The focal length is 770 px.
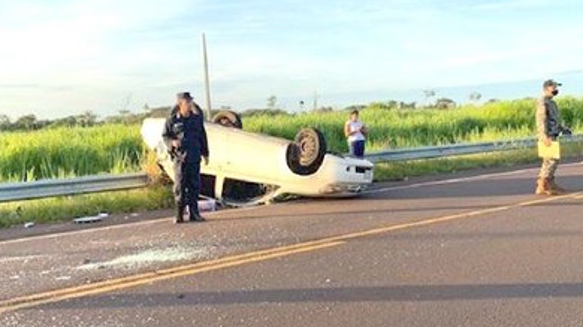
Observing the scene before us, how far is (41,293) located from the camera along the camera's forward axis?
6147 mm

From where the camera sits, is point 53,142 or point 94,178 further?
point 53,142

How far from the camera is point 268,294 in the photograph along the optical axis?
5990 millimetres

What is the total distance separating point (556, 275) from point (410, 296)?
141 cm

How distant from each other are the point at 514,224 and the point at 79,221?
18.9ft

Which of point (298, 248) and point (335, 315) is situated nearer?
point (335, 315)

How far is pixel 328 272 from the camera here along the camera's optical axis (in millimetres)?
6700

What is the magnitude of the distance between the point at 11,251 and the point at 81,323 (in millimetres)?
3287

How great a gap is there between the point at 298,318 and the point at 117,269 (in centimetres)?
231

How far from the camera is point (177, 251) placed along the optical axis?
780cm

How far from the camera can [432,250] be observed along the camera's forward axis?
24.8 feet

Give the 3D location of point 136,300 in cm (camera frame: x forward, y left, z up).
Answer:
(587, 119, -106)

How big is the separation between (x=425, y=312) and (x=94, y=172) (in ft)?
39.5

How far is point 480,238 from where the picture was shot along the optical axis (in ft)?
26.7

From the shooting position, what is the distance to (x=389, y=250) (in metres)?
7.62

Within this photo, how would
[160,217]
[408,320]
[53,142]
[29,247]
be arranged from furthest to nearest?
1. [53,142]
2. [160,217]
3. [29,247]
4. [408,320]

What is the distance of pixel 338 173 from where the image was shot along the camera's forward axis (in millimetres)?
11499

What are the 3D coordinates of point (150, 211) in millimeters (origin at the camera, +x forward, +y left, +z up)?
(11567, 2134, -723)

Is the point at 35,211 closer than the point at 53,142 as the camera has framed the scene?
Yes

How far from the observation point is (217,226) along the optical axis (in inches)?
374

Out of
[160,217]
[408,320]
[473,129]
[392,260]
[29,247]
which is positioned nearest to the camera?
[408,320]

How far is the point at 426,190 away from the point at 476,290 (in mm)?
7044

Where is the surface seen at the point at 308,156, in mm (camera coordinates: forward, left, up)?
(11392, -255, 110)
